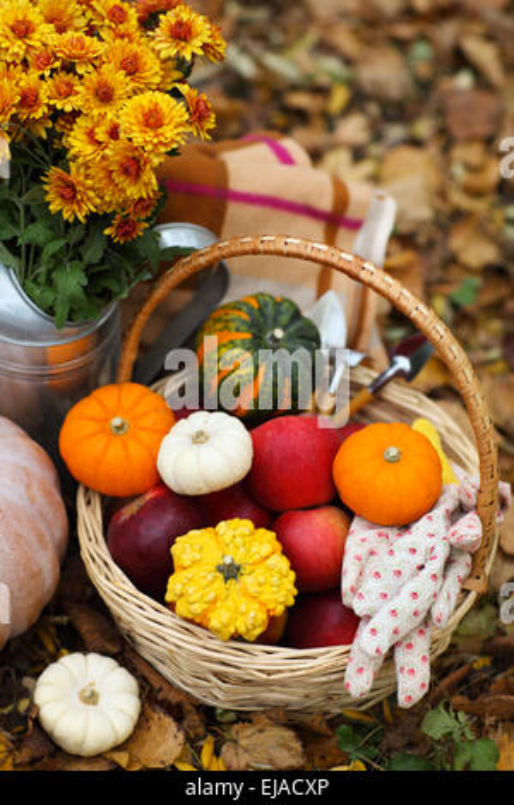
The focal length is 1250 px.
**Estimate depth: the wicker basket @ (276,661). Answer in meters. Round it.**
0.90

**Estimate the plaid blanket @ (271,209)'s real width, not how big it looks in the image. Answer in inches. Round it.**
10

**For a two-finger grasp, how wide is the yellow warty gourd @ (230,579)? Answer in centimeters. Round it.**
9

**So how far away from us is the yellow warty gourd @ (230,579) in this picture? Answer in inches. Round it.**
36

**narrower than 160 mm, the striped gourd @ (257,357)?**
yes

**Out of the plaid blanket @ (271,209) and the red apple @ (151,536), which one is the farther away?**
plaid blanket

